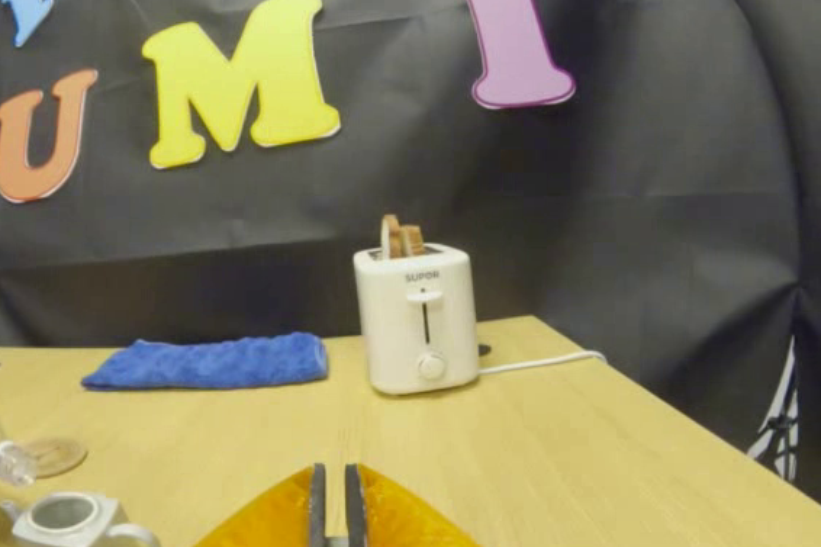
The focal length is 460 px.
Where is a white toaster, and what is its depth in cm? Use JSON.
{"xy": [412, 288], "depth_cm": 46.7}
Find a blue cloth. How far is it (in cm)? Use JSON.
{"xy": [257, 360], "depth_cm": 61.3}
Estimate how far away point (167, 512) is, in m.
0.277
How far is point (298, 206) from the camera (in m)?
0.720
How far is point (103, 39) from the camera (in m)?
0.780
